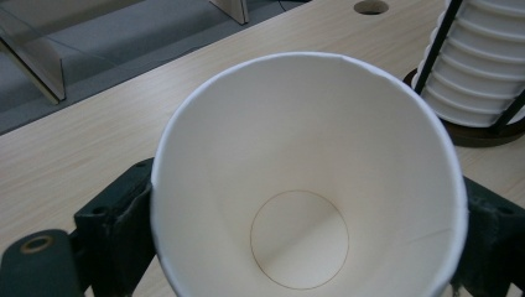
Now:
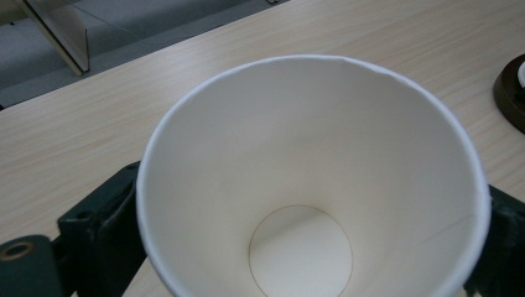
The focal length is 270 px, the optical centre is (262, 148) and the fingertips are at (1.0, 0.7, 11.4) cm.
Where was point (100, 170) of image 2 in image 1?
[82, 185]
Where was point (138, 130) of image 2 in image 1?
[114, 149]
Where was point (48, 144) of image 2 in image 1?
[33, 167]
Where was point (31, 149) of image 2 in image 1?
[17, 173]
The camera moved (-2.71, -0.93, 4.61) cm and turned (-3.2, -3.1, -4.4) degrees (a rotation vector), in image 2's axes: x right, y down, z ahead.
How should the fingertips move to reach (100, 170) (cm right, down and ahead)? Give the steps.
Same point in image 1: (82, 185)
Lens distortion: small
With the camera's turn undone = (82, 185) rotated by (3.2, 3.1, 4.4) degrees = (102, 156)
Disparity in y = 156 - 170 = -14 px
Pixels from centre = 156 - 148 = 8 px
Depth = (focal length * move down - pixels from centre * move ahead) / disparity = (270 * (-0.93) - 8 * 4.61) / (-14) = (-251.1 - 36.88) / (-14) = -287.98 / (-14) = 20.6 cm
Right of the camera ≈ -12.5 cm
Down from the camera ≈ 1.6 cm
Offset = (right, down, depth) - fingertips = (-12.5, 1.6, 20.6) - (1.0, 0.7, 11.4) = (-13.5, 0.9, 9.2) cm
Would the fingertips close on that exact spot? no
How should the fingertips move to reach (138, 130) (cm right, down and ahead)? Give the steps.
Same point in image 1: (114, 149)
Lens distortion: small
With the camera's turn undone = (114, 149) rotated by (3.2, 3.1, 4.4) degrees = (133, 124)
Disparity in y = 124 - 130 = -6 px, too small to triangulate
Estimated depth ≈ 22.8 cm
Right of the camera ≈ -10.6 cm
Down from the camera ≈ -1.6 cm
Offset = (right, down, depth) - fingertips = (-10.6, -1.6, 22.8) - (1.0, 0.7, 11.4) = (-11.6, -2.3, 11.4) cm
Would the fingertips close on that exact spot? no
